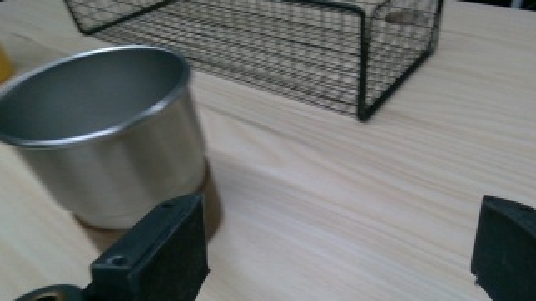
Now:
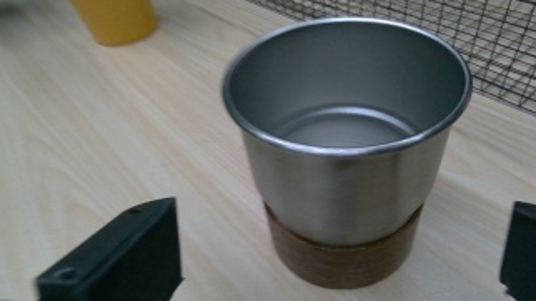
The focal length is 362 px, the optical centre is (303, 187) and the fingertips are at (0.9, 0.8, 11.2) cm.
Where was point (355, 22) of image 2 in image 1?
[110, 51]
